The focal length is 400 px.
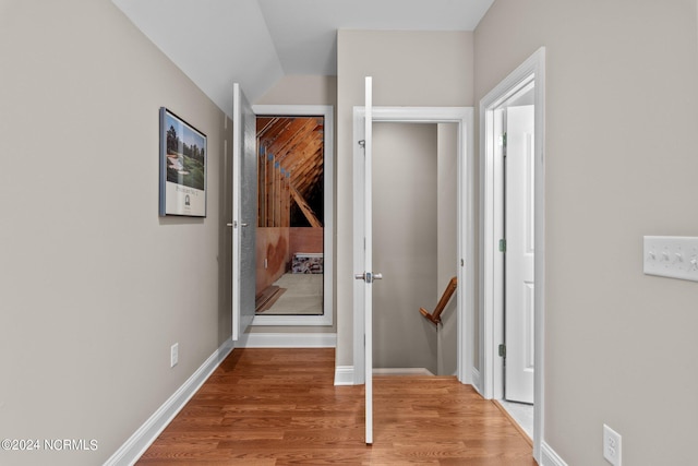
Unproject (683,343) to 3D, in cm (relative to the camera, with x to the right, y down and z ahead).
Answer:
(95, 31, 113)

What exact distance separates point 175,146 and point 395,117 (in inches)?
58.4

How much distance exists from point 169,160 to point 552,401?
2301mm

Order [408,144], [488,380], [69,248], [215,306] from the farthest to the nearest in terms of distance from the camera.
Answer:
[408,144]
[215,306]
[488,380]
[69,248]

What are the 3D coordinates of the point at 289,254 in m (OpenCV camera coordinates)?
(-0.58, 0.21, 3.87)

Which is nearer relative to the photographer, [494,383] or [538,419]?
[538,419]

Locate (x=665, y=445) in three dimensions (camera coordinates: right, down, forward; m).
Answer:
(0.95, 0.64, 1.20)

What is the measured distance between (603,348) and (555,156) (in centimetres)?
83

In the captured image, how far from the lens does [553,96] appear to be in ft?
5.85

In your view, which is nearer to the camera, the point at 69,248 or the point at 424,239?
the point at 69,248

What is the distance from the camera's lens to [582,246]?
1.58 m

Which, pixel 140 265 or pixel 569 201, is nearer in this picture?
pixel 569 201

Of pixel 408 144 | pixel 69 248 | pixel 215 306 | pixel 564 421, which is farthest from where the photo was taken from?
pixel 408 144

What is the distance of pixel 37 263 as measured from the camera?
4.32ft

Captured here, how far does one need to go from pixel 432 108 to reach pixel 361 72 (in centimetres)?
57

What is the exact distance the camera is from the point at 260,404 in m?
2.54

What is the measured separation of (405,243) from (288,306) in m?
1.29

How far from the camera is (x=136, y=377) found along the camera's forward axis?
195 centimetres

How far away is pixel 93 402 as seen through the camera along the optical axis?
160 cm

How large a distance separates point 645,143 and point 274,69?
297cm

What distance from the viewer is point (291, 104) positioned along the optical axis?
378 centimetres

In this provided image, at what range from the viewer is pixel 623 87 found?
1.36m

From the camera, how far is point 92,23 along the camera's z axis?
157 centimetres
